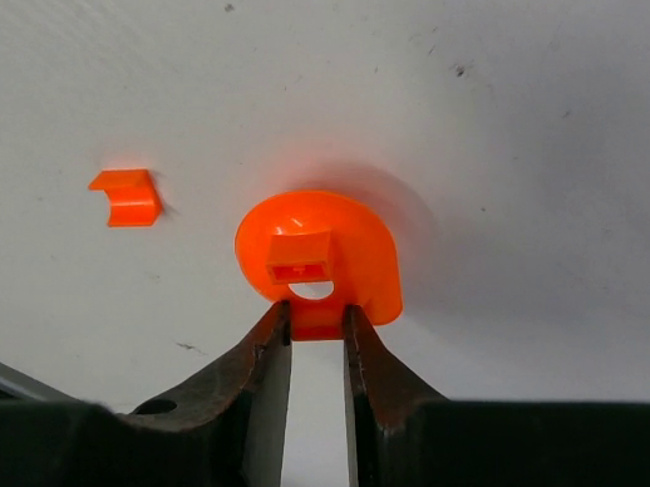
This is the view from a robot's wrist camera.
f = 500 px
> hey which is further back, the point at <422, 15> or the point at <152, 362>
The point at <152, 362>.
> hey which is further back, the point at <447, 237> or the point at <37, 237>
The point at <37, 237>.
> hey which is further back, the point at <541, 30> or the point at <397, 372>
The point at <541, 30>.
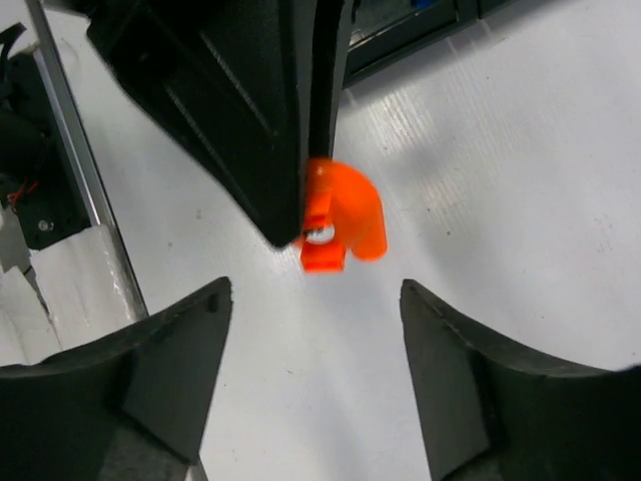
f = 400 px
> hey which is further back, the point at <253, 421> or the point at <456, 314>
The point at <253, 421>.
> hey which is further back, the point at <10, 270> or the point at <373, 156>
The point at <10, 270>.
